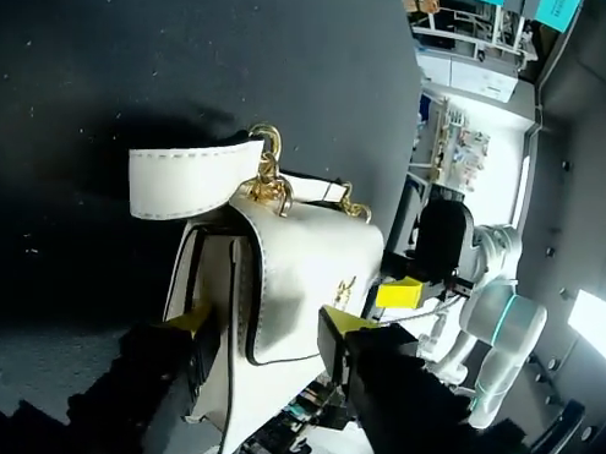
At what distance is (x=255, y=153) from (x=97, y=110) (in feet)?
0.239

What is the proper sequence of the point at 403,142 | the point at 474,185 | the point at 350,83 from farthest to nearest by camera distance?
the point at 474,185
the point at 403,142
the point at 350,83

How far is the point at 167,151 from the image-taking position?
0.232 feet

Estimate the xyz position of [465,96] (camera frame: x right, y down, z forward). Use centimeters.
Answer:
(272.5, -203.7, 319.5)

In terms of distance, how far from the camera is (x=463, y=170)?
3.899m

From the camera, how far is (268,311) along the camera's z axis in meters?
0.106

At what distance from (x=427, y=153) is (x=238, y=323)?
4.620m

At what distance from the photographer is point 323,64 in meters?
0.160

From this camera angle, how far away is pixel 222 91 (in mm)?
98

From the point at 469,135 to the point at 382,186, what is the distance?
15.364 ft

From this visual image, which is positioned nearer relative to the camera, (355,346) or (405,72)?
(355,346)

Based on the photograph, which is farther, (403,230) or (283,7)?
(403,230)

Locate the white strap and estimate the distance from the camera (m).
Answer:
(189, 182), 0.081 m

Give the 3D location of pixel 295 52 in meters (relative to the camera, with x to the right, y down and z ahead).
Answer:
(-0.001, -0.104, 0.130)

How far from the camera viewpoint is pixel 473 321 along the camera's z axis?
37.0 centimetres

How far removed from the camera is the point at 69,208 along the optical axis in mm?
59

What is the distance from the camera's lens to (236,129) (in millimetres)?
115

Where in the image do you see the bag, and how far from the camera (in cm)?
(305, 258), 12.4 cm

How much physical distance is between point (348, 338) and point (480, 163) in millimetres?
4976
